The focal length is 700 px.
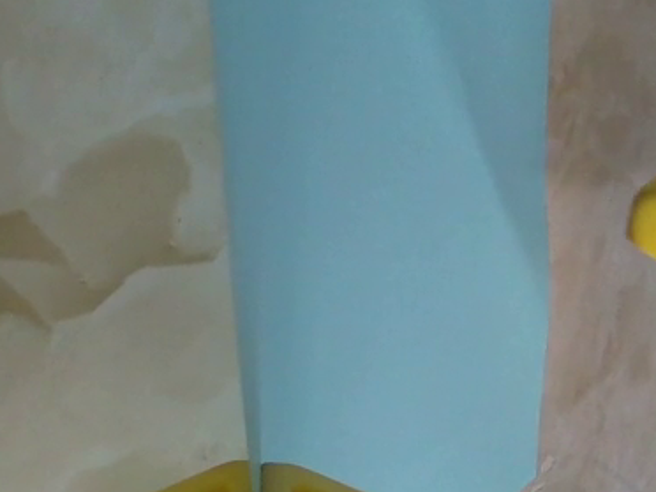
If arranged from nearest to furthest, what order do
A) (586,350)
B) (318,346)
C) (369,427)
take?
(318,346)
(369,427)
(586,350)

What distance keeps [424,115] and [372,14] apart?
0.100ft

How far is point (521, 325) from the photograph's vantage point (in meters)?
0.231

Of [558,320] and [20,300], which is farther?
[558,320]

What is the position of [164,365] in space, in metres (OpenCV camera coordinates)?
(-0.030, 0.022, 0.127)

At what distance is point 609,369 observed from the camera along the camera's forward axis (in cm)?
29.5

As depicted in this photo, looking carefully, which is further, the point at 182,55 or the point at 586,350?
the point at 586,350

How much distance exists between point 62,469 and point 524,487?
18.8cm

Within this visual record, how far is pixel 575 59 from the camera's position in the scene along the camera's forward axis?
0.228 metres

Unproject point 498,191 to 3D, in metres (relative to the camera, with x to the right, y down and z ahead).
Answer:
(0.048, -0.016, 0.206)

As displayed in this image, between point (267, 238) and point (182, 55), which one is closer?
point (182, 55)

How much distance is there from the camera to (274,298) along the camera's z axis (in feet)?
0.479

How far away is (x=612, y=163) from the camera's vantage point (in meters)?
0.263

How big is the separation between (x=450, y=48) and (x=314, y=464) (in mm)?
107

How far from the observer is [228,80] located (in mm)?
127

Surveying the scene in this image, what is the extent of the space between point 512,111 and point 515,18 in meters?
0.026

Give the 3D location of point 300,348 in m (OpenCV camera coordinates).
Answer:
(-0.006, 0.023, 0.155)

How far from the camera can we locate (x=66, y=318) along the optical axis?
0.362 feet

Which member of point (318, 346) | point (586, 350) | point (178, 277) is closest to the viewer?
point (178, 277)

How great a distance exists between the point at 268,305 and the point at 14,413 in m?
0.056

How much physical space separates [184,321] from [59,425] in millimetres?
29

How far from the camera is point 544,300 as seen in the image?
240 millimetres

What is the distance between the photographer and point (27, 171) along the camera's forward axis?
0.333ft
